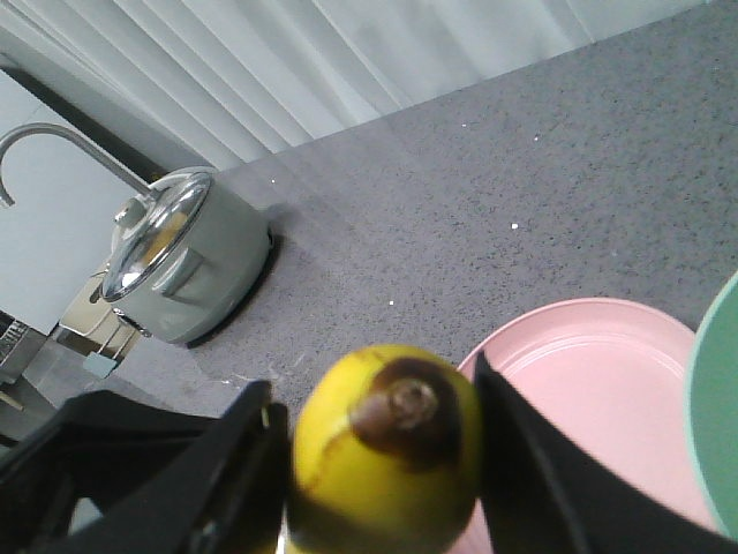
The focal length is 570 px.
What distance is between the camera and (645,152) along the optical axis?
1.566 ft

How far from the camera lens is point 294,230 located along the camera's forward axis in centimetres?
88.2

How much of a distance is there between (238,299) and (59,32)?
832 mm

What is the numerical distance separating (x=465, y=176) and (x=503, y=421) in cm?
57.2

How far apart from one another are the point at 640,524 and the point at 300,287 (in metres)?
0.696

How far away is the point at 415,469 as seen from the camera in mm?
91

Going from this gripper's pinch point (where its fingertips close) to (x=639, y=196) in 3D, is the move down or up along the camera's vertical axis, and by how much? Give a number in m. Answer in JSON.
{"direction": "up", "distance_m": 0.085}

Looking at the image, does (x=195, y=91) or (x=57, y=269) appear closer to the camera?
(x=195, y=91)

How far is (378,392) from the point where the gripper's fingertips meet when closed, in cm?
2.7

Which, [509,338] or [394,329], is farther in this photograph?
[394,329]

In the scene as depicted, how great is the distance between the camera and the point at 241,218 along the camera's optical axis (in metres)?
0.847

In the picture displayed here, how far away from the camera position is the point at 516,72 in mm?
713

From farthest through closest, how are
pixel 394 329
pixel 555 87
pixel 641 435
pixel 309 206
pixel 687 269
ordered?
pixel 309 206 > pixel 555 87 > pixel 394 329 > pixel 687 269 > pixel 641 435

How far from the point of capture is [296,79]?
3.113 ft

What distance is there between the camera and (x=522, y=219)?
530 millimetres

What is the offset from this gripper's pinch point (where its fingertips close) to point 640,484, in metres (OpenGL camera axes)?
(0.148, -0.089, -0.198)

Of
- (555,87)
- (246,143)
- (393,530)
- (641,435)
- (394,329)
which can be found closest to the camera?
(393,530)

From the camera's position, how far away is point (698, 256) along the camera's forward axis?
384mm

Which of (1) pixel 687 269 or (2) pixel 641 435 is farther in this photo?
(1) pixel 687 269

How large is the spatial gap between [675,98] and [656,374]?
0.274 meters

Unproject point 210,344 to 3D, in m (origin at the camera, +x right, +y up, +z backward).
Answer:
(-0.227, -0.118, -0.831)

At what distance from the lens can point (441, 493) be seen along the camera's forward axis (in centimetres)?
9.3

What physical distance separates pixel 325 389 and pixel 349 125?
3.054ft

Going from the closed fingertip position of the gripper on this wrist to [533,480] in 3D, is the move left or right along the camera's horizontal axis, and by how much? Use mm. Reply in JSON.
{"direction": "right", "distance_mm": 21}

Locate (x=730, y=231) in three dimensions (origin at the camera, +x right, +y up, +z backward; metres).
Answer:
(0.242, 0.021, -0.379)

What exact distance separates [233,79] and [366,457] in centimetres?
105.1

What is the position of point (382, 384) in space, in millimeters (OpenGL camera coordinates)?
(3, -20, -93)
